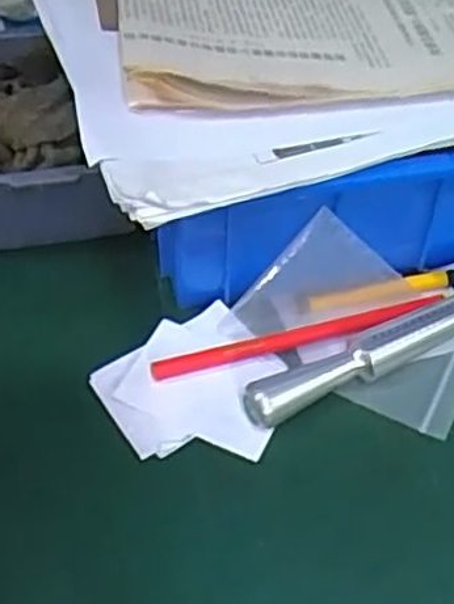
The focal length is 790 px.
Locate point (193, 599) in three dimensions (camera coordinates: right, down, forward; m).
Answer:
(-0.013, 0.117, 0.322)

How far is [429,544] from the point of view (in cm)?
33.6

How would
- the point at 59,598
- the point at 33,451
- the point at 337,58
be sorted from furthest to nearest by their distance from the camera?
the point at 337,58
the point at 33,451
the point at 59,598

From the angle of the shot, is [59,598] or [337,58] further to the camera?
[337,58]

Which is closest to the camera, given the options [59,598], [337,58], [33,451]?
[59,598]

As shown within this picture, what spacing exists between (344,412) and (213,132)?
14.7 cm

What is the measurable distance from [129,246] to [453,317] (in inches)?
7.14

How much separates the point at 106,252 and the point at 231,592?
0.203 metres

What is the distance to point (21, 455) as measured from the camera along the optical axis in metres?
0.359

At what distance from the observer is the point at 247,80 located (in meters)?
0.384

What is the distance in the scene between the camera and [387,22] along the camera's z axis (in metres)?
0.420

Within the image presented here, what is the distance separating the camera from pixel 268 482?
1.166 feet

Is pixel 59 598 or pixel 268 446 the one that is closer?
pixel 59 598

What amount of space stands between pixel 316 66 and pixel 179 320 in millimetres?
146

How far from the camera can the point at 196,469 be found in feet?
1.181

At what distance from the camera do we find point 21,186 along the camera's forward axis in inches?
16.04

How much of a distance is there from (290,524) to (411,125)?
19.2 cm

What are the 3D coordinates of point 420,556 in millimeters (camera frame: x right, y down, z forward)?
(81, 106, 331)

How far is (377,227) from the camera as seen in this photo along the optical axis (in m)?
0.399

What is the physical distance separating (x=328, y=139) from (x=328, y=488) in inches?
6.35

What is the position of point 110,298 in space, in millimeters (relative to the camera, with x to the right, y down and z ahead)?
(-61, -2, 427)

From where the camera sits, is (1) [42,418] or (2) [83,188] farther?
(2) [83,188]

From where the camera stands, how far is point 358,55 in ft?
1.307
